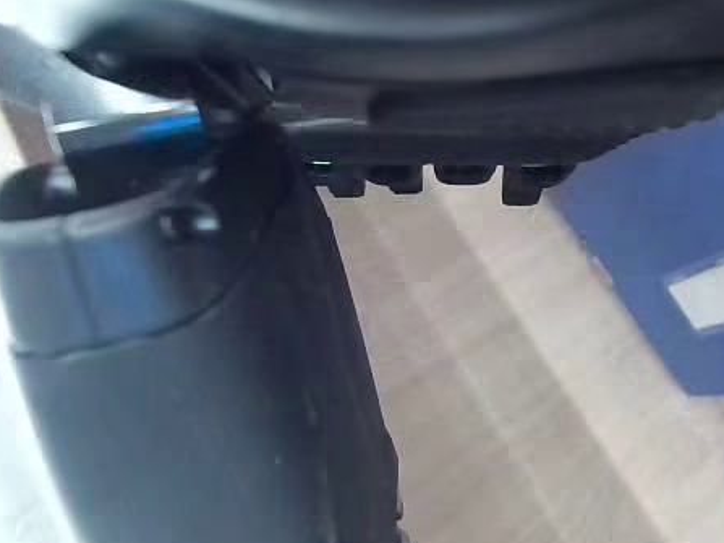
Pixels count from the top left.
(1) Is distance camera to the point at (310,52) smaller than 0.022 metres?
a. Yes
b. No
Solution: b. No
(2) Measure the straight-line distance from the point at (282,195) to the point at (569,112).
a. 0.079 metres
b. 0.038 metres
Solution: b. 0.038 metres
(3) Find the depth of the point at (80,185).
a. 0.024 metres
b. 0.108 metres
c. 0.231 metres
d. 0.051 metres
Solution: d. 0.051 metres
(4) Compute the depth of the point at (13,8) in camera coordinates.
a. 0.032 metres
b. 0.083 metres
c. 0.020 metres
d. 0.051 metres
Solution: d. 0.051 metres
